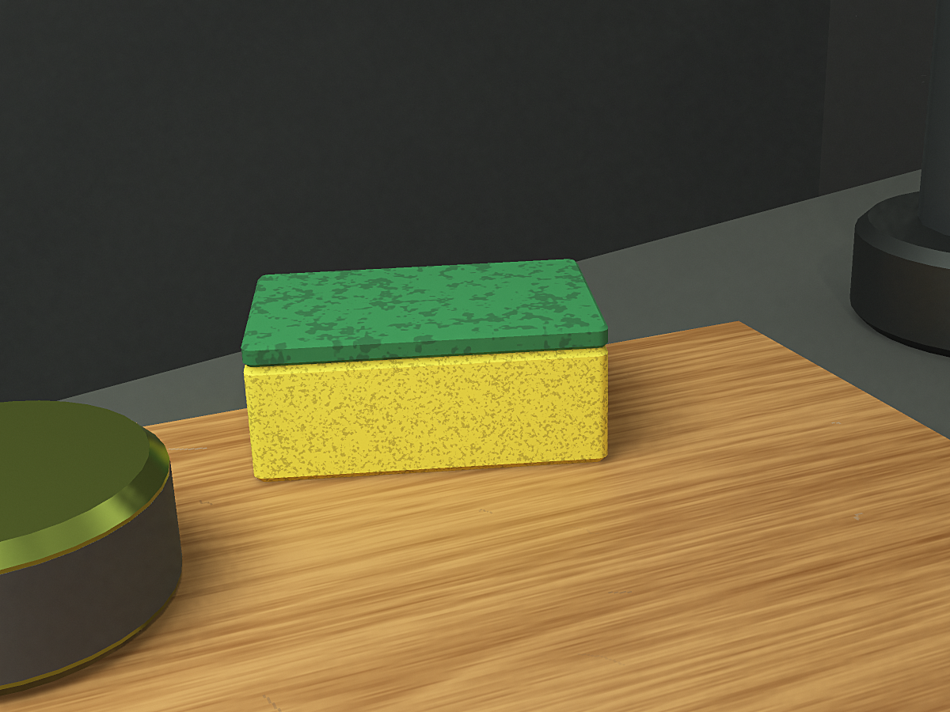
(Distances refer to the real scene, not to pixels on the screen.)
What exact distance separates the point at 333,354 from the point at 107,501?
87 millimetres

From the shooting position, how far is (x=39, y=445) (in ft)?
1.030

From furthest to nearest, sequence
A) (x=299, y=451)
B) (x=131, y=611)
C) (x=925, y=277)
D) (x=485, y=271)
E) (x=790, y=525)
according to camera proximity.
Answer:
(x=925, y=277) → (x=485, y=271) → (x=299, y=451) → (x=790, y=525) → (x=131, y=611)

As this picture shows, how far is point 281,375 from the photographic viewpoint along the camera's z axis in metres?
0.359

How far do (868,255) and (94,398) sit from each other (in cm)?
26.0

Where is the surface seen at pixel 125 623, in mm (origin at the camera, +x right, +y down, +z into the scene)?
(-75, 57, 292)

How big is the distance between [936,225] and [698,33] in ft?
1.853

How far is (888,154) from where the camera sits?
276.6cm

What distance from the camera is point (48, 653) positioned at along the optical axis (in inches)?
11.01

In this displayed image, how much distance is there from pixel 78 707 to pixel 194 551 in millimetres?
65

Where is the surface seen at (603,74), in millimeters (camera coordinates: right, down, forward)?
(89, -195, 943)

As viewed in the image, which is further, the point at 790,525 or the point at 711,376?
the point at 711,376

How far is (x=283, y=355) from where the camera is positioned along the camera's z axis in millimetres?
357

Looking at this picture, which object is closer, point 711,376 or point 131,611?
point 131,611

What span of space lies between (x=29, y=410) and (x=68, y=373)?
44.7cm

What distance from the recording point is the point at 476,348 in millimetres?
360

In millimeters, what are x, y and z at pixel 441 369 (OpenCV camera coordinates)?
(-9, 3, 361)

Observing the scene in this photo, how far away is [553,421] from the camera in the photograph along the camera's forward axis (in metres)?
0.369

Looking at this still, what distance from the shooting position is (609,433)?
0.394 m

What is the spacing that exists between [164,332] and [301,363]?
456mm

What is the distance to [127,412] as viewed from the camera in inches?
16.67

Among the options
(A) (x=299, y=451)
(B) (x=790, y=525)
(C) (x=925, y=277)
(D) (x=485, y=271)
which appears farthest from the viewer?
(C) (x=925, y=277)

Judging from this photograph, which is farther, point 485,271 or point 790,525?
point 485,271
